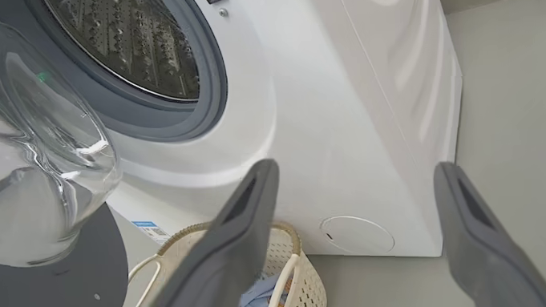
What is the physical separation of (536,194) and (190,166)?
49.2 centimetres

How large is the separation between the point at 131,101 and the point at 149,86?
41 millimetres

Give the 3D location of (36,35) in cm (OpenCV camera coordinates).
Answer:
(-30.3, -15.4, 55.2)

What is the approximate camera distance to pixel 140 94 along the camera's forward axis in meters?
0.612

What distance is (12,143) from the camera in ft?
1.246

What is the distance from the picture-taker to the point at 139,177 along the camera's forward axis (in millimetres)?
649

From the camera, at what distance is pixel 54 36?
0.568 meters

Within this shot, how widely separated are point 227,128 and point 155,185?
0.207 meters

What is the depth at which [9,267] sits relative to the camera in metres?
0.342

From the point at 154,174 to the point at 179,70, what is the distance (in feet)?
0.524

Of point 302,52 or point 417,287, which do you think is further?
point 417,287

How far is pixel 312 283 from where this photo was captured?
1.764 feet

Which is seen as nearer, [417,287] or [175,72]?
[417,287]

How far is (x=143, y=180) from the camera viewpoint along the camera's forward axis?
655mm

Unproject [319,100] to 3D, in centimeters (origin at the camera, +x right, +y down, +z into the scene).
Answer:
(4.5, -5.0, 37.7)

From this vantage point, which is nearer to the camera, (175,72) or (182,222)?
(175,72)

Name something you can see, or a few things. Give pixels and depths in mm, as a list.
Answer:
- washing machine (328, 61): 337 mm

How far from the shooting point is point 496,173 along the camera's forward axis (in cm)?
57.2
